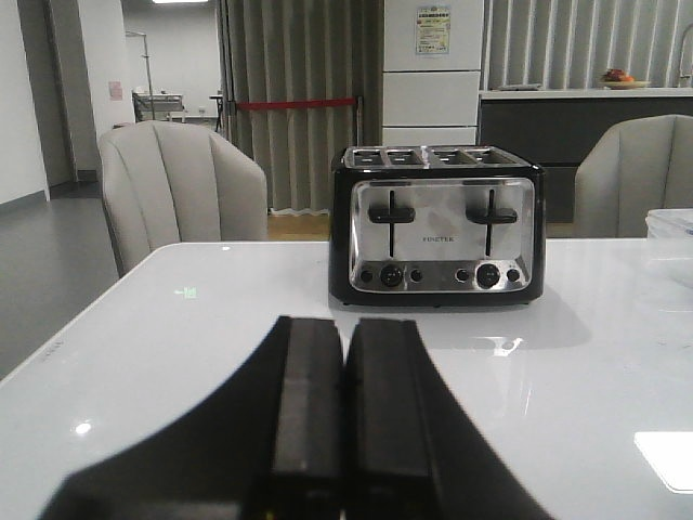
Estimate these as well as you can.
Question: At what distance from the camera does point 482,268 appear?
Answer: 636 mm

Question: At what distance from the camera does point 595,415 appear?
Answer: 447 mm

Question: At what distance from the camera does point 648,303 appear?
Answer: 668 mm

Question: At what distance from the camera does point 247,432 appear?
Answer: 74 mm

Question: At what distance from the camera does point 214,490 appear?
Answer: 60 mm

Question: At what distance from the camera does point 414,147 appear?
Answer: 795 mm

